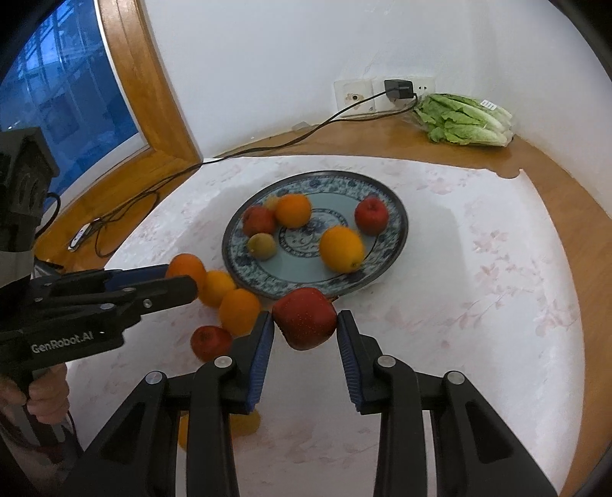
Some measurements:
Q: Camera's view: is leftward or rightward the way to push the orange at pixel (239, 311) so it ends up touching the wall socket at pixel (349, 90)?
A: rightward
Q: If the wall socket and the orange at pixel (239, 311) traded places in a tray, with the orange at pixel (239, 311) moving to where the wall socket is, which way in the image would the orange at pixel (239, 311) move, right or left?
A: right
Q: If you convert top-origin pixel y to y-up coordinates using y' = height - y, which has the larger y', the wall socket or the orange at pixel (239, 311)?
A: the wall socket
